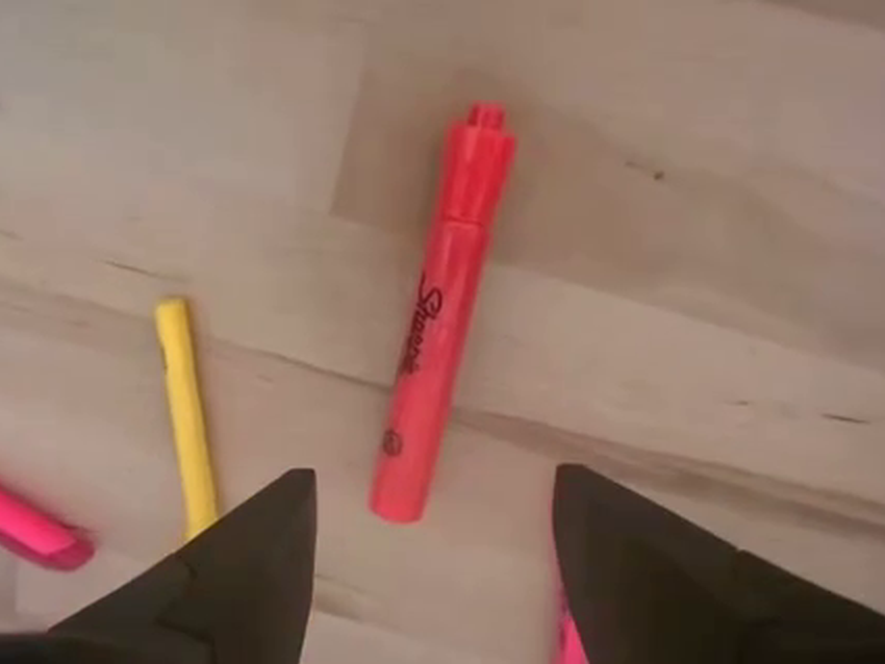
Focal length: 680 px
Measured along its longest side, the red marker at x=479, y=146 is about 12.0 cm.
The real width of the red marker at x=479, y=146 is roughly 1.5 cm.
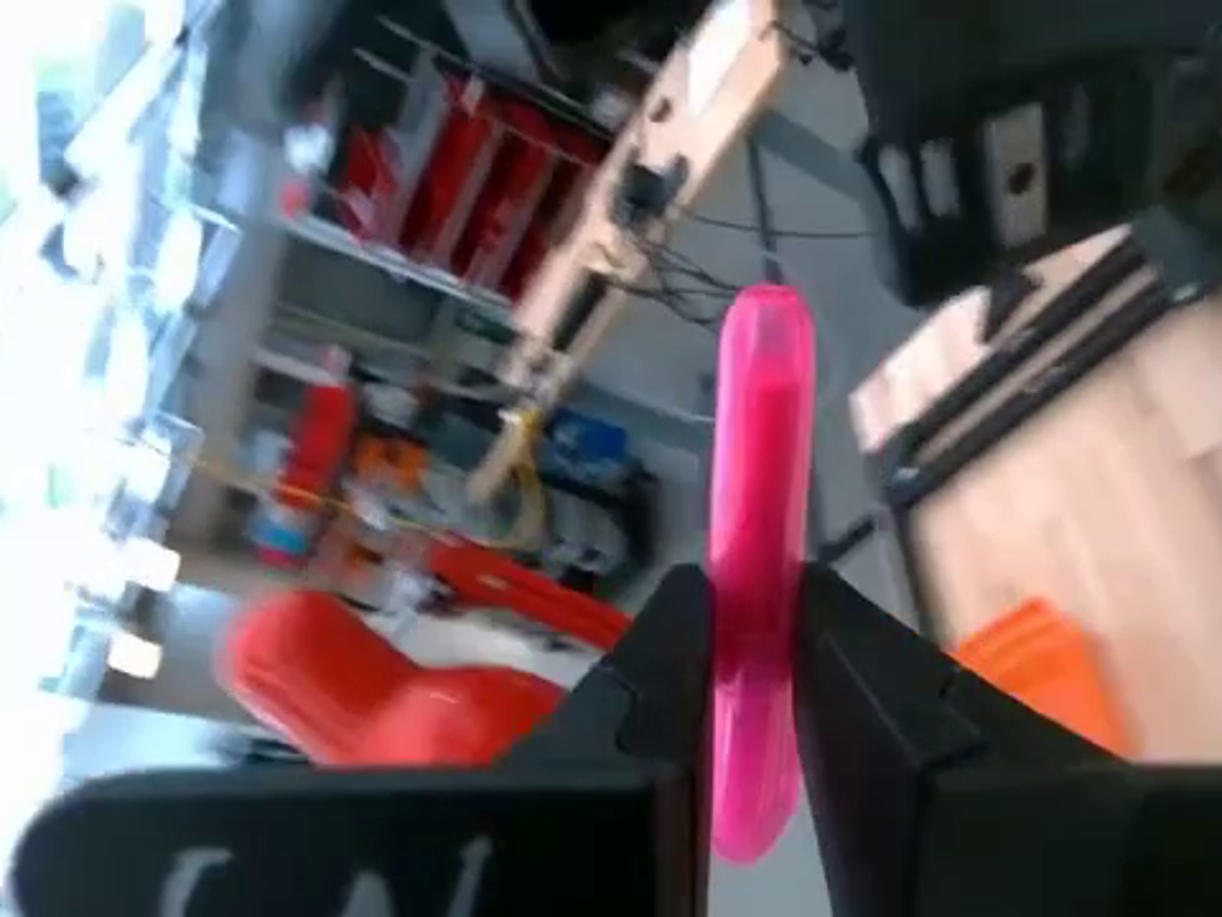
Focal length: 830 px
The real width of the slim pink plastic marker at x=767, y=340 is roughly 1.0 cm.
